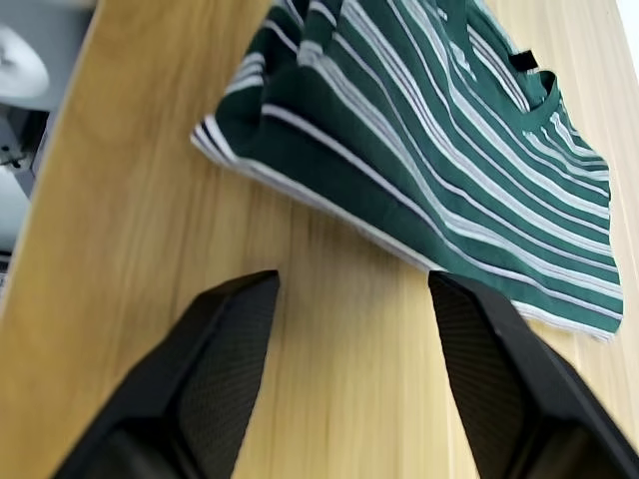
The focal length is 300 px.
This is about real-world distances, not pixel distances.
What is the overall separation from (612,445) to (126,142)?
0.14m

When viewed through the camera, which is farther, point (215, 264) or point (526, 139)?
point (526, 139)

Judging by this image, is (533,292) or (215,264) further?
(533,292)

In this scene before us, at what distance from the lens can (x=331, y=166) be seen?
0.10 meters

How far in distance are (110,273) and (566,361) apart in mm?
116

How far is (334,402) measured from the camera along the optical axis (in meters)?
0.12

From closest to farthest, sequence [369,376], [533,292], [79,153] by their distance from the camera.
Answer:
[79,153]
[369,376]
[533,292]

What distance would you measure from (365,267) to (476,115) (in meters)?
0.12

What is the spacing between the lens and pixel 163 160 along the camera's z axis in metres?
0.10

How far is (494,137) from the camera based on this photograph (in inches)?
7.48

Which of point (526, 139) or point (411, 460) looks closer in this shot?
point (411, 460)

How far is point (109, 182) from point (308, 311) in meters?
0.08

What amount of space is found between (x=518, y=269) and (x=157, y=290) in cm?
18.3

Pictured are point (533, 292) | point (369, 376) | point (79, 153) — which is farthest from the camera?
point (533, 292)

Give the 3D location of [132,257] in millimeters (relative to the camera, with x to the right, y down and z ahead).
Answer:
(-59, 1, 92)

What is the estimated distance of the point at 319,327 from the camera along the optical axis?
12.0cm

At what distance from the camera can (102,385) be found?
84 mm

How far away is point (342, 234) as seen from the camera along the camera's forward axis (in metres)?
0.13

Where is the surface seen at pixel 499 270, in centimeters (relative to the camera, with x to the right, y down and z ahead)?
(9.4, 0.9, 16.6)

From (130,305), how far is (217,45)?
0.326ft

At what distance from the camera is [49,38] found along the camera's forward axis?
103 millimetres

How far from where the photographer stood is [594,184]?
0.840 feet

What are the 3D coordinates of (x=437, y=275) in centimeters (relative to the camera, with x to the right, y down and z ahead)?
(3.4, 0.6, 9.3)
